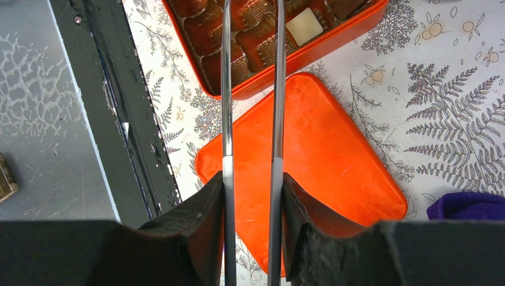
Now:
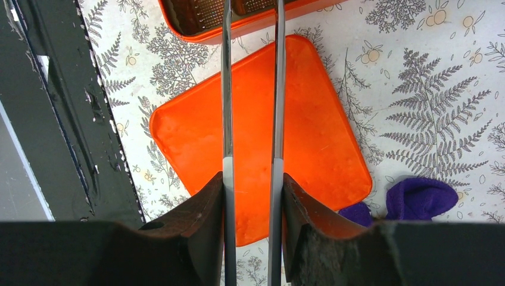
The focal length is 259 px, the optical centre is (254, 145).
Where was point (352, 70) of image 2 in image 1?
[360, 92]
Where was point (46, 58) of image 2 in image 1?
[127, 123]
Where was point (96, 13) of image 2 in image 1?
[156, 86]
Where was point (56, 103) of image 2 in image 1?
[133, 156]
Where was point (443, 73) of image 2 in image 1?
[457, 79]
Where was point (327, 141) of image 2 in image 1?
[348, 162]
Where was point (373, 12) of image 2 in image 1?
[367, 40]
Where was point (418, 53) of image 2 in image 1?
[423, 65]
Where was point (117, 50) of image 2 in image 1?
[170, 110]
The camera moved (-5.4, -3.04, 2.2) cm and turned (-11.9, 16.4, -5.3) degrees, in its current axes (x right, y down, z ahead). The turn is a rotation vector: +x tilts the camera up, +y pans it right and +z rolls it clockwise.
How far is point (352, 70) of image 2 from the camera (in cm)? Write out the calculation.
Match in image 1: (360, 92)
Lens distortion: small
With the camera's turn undone = (360, 92) rotated by (11.9, -16.4, 5.3) degrees = (291, 46)
Shift in x = 291 - 352 = -61 px
Pixels from centre = 291 - 254 = 37 px
Depth = (focal length × move right - pixels from centre × move ahead) / shift = (259 × (-5.4) - 37 × 2.2) / (-61) = (-1398.6 - 81.4) / (-61) = -1480 / (-61) = 24.3 cm
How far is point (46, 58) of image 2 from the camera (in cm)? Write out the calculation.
Match in image 1: (127, 123)
Lens distortion: small
With the camera's turn undone = (127, 123) rotated by (11.9, -16.4, 5.3) degrees = (12, 36)
Shift in x = 12 - 46 = -34 px
Pixels from centre = 12 - 254 = -242 px
Depth = (focal length × move right - pixels from centre × move ahead) / shift = (259 × (-5.4) - (-242) × 2.2) / (-34) = (-1398.6 - (-532.4)) / (-34) = -866.2 / (-34) = 25.5 cm
